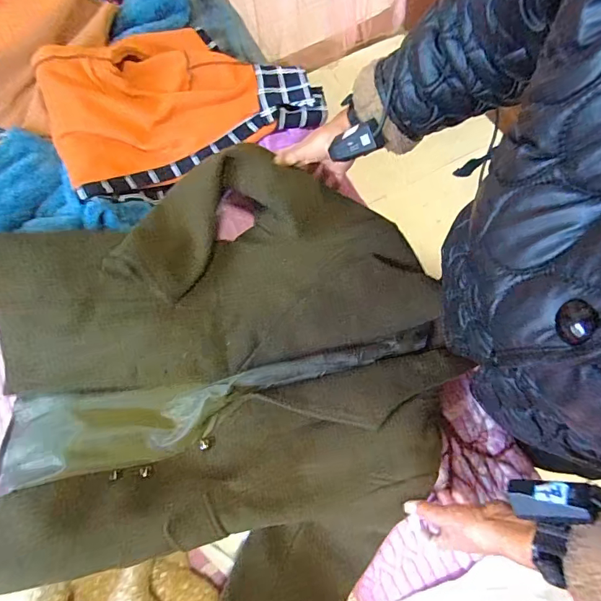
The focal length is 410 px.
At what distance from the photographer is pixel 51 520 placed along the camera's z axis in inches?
21.78

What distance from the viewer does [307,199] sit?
682mm

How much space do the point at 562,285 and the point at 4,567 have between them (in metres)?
0.67

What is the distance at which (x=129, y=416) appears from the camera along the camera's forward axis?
64.7 centimetres

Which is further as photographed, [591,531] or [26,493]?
[26,493]

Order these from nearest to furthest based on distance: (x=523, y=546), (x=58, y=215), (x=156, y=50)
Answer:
1. (x=523, y=546)
2. (x=58, y=215)
3. (x=156, y=50)

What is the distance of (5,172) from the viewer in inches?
28.36

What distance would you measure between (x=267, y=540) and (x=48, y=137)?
0.76 meters

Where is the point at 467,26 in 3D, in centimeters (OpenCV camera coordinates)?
(13.2, -21.6, 32.0)

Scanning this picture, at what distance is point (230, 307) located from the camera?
679 mm

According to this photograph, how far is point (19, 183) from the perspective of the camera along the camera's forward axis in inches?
28.61

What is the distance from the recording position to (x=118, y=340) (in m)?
0.67

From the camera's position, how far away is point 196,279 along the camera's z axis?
681 mm

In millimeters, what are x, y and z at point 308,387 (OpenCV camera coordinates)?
(15, 136, 648)

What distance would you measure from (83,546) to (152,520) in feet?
0.28

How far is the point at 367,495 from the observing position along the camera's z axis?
585mm

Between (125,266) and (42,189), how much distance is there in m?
0.23

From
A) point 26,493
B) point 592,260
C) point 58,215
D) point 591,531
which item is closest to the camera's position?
point 592,260

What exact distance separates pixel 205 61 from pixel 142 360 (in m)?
0.57

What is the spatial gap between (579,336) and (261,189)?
55.9 cm

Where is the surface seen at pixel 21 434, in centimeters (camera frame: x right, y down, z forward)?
(-41.9, 20.2, 65.4)

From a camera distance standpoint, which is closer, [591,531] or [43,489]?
[591,531]

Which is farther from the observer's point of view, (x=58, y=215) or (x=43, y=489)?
(x=58, y=215)
